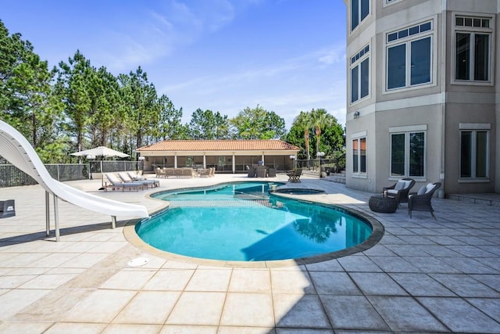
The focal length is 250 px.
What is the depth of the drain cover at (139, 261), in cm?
372.5
